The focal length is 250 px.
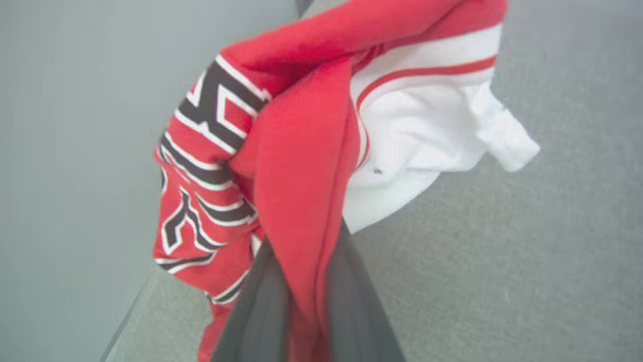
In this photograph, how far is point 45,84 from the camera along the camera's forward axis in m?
0.21

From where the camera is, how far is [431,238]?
164 millimetres

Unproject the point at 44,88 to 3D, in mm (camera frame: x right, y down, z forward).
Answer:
(-248, -76, 208)

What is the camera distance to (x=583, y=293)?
14.0cm

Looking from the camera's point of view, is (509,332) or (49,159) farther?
(49,159)

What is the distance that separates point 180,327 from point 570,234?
0.912ft

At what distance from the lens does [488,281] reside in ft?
0.50

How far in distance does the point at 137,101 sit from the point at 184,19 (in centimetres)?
11.7

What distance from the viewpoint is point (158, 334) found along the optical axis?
0.19 m

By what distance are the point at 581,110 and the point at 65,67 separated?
43.7 centimetres

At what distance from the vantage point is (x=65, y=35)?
0.20 meters

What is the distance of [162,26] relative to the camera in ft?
0.91

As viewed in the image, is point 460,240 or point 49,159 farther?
point 49,159

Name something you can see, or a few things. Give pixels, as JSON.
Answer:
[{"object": "shirt", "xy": [296, 151]}]

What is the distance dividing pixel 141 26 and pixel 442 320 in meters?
0.38

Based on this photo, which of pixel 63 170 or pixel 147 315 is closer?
pixel 147 315

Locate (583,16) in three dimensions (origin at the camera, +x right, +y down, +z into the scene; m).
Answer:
(0.248, -0.148, 0.214)

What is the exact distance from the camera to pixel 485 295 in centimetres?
14.9
